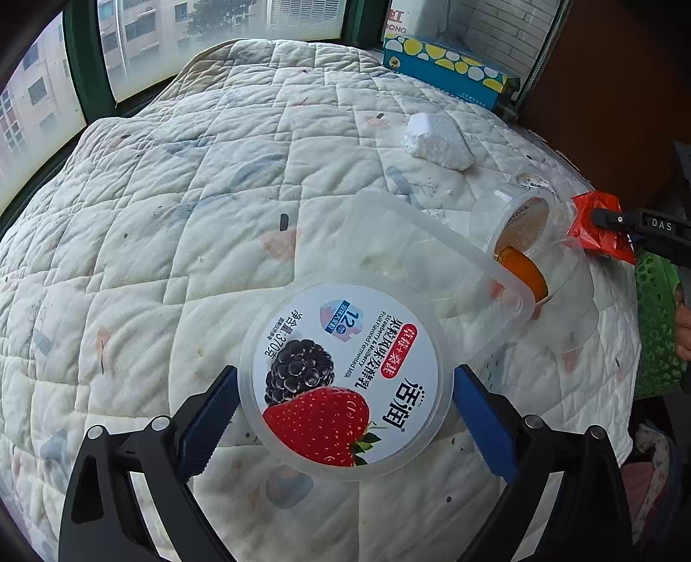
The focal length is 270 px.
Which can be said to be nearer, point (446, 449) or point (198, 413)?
point (198, 413)

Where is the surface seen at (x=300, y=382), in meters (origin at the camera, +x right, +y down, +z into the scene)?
(-0.017, 0.033, 0.096)

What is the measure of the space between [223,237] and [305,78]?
0.30 metres

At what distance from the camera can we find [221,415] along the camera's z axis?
0.09m

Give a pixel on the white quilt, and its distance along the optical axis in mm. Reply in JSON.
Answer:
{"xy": [173, 216], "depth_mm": 149}

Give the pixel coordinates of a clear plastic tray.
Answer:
(415,268)

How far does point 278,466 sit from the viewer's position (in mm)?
96

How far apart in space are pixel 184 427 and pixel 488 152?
1.112ft

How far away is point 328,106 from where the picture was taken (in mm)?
237

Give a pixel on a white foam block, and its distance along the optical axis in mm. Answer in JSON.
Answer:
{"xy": [436, 145], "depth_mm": 184}

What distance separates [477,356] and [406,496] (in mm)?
82

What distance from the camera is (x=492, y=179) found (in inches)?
8.27

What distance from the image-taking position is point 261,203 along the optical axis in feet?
0.53

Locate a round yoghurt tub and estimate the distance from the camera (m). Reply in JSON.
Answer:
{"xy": [346, 372], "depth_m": 0.098}

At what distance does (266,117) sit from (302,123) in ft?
0.14

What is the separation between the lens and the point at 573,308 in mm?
155

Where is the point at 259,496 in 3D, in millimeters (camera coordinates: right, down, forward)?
(-38, 90, 88)

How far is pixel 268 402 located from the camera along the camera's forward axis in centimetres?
9.2

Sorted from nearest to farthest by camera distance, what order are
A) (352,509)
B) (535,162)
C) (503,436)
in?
(503,436) < (352,509) < (535,162)

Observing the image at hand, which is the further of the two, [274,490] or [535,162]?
[535,162]

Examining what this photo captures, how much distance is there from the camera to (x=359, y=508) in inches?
3.57
